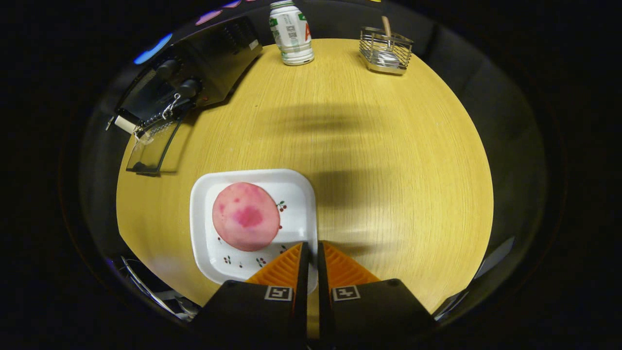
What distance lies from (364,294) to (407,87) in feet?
1.01

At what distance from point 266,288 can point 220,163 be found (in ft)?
0.61

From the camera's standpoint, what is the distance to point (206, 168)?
0.622 feet

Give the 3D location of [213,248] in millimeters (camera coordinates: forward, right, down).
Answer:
(160, -134, 100)

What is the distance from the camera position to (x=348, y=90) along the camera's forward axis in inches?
7.61

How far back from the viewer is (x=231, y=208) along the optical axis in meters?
0.16

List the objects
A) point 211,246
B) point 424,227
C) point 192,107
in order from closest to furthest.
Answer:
point 424,227, point 211,246, point 192,107

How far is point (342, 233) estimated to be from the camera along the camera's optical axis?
15.1 cm

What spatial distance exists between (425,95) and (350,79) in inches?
5.25

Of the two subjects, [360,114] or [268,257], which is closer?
[268,257]

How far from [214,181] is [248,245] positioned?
0.10m

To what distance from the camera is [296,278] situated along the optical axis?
8.4cm

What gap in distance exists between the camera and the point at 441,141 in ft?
0.52

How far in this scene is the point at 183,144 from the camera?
21.2 cm

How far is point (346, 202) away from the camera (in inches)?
6.20

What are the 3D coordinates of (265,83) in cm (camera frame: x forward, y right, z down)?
(21.9, -8.8, -19.8)

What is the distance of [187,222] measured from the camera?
174mm

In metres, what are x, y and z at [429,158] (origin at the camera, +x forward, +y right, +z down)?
(0.156, 0.139, -0.032)

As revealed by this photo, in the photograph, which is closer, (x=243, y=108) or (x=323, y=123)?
(x=323, y=123)

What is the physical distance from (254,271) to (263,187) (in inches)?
4.50

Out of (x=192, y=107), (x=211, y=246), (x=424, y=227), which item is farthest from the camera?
(x=192, y=107)

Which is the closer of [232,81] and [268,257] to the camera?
[268,257]

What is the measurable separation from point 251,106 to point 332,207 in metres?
0.21
